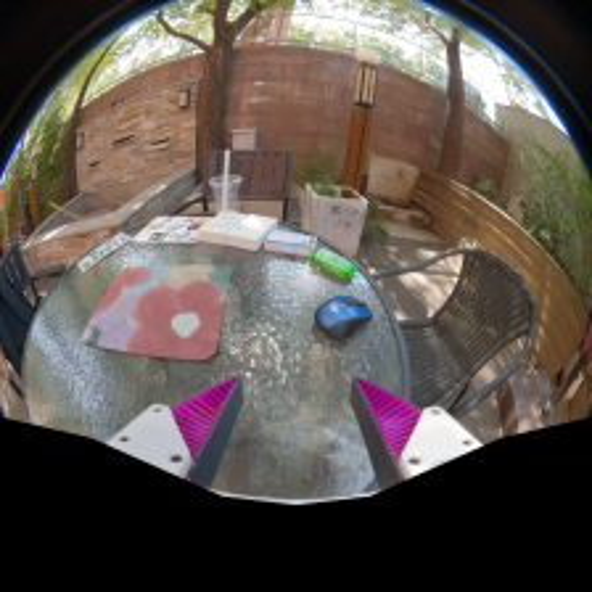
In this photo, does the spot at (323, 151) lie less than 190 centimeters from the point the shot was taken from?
No.

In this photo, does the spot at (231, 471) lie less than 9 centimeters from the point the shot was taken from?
No.

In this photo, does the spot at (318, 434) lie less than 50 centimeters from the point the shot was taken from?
Yes.

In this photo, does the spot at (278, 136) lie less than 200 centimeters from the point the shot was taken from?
No.

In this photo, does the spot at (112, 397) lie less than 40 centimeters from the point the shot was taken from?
Yes.

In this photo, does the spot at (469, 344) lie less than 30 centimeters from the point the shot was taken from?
No.

